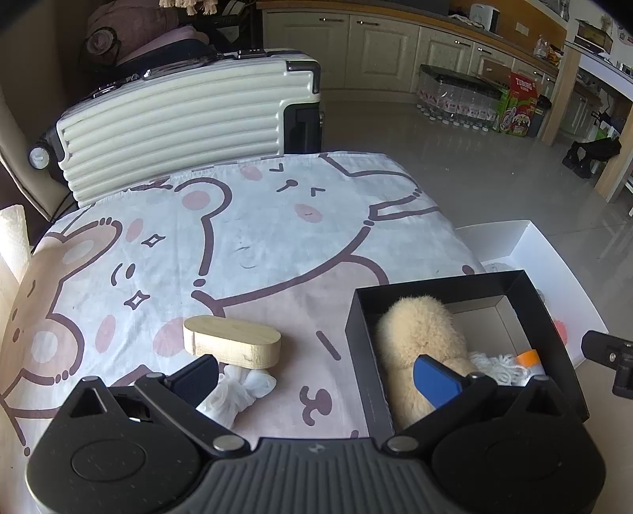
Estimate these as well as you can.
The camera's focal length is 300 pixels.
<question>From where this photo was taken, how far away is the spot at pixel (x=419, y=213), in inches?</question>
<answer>Around 16.0in.</answer>
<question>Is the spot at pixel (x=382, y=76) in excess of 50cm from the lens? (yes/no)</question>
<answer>Yes.</answer>
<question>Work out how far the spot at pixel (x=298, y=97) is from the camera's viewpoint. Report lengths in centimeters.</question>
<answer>Around 41.0cm.</answer>
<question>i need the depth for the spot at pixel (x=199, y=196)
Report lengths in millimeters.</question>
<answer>Around 417mm.</answer>
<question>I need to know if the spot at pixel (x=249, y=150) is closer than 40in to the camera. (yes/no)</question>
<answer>Yes.</answer>
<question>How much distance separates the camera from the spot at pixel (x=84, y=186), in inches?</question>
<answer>Around 15.5in.</answer>
